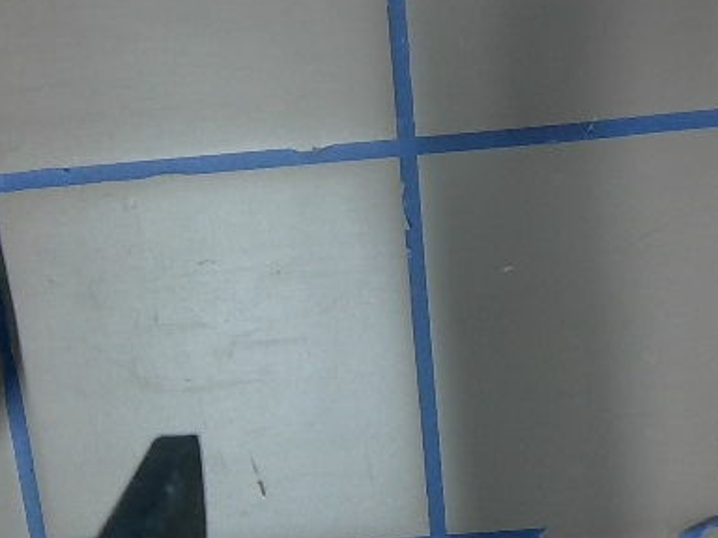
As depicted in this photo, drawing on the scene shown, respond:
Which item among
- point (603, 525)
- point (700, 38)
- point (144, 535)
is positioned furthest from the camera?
point (603, 525)

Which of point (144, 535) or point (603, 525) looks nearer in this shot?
point (144, 535)

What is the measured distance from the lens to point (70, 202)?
1.631 feet

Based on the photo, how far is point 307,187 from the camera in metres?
0.489

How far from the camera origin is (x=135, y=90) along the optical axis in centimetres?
48.2

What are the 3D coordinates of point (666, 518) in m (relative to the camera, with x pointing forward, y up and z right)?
(0.520, -0.150, 0.184)

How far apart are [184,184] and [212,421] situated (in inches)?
5.52

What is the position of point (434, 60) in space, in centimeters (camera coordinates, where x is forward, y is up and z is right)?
(47.0, 11.3, 4.1)

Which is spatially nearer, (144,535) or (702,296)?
(144,535)

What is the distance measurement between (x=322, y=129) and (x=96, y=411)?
0.213 meters

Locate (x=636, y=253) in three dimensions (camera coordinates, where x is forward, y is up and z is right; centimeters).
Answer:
(48.7, 0.9, 15.7)

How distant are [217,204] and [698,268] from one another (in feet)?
0.897

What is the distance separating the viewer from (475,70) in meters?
0.470

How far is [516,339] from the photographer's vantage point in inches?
19.74

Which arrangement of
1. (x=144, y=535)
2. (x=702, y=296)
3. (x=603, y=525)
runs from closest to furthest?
(x=144, y=535) < (x=702, y=296) < (x=603, y=525)

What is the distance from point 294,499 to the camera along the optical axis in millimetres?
529

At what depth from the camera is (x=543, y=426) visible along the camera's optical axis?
20.15 inches

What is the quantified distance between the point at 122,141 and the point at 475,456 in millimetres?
272

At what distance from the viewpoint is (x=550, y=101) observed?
472 millimetres

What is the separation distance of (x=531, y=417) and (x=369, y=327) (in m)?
0.109

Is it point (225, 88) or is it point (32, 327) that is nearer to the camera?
point (225, 88)

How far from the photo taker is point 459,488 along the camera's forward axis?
52.2 centimetres

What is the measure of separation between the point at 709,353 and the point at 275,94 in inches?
11.32
